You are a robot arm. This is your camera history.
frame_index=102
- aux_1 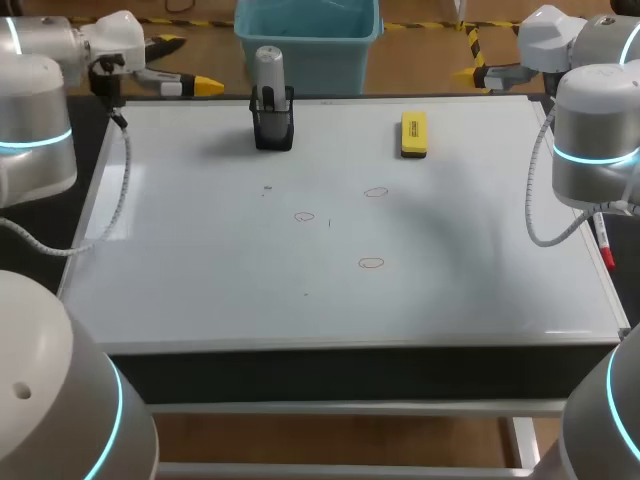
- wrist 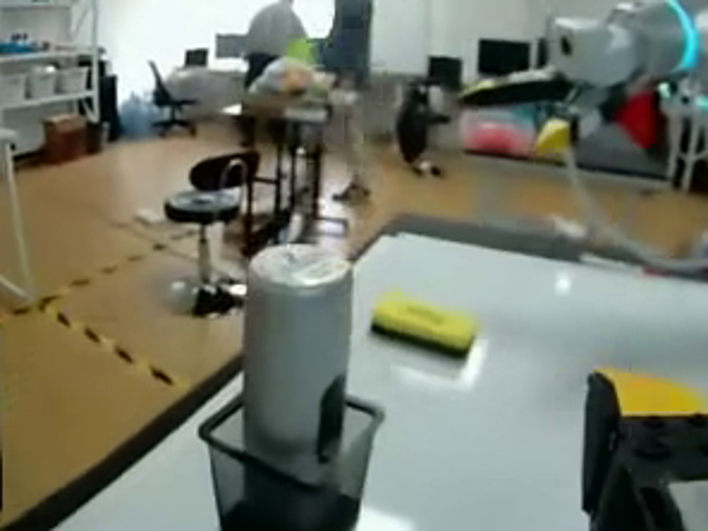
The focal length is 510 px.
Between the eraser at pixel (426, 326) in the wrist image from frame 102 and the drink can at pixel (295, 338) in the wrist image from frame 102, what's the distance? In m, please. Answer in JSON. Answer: {"value_m": 0.31}
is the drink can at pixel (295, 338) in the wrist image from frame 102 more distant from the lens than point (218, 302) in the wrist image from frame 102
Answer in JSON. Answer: {"value": false}
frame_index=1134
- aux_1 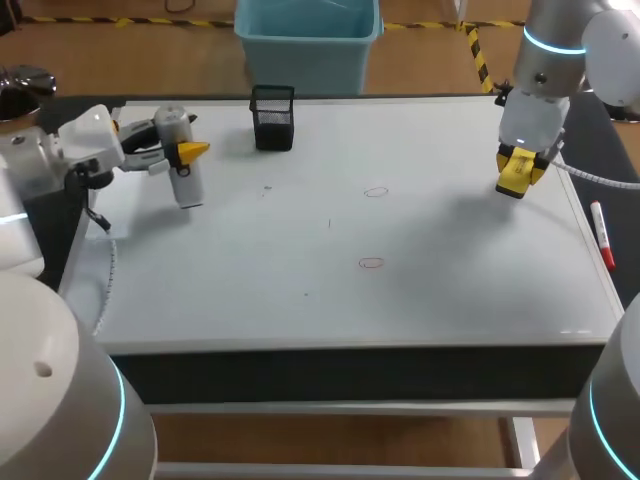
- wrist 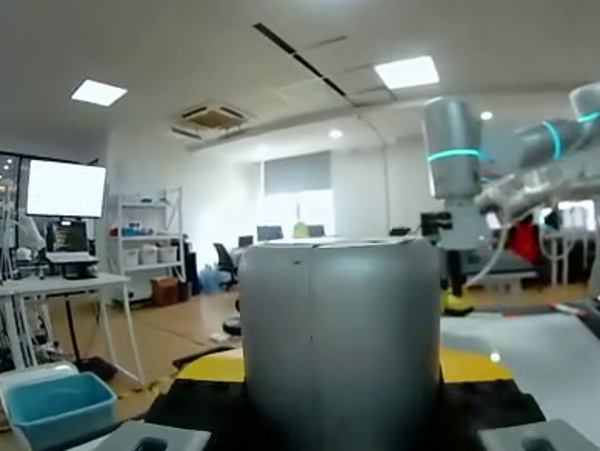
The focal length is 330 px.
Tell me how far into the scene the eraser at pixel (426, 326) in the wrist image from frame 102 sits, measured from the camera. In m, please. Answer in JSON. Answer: {"value_m": 0.51}
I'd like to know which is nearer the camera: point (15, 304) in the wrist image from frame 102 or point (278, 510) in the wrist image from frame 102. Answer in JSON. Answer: {"value": "point (278, 510) in the wrist image from frame 102"}
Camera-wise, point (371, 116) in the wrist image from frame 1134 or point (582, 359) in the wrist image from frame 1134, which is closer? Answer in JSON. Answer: {"value": "point (582, 359) in the wrist image from frame 1134"}
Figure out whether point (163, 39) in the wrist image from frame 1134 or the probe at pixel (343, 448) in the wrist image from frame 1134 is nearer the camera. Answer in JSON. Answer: {"value": "probe at pixel (343, 448) in the wrist image from frame 1134"}
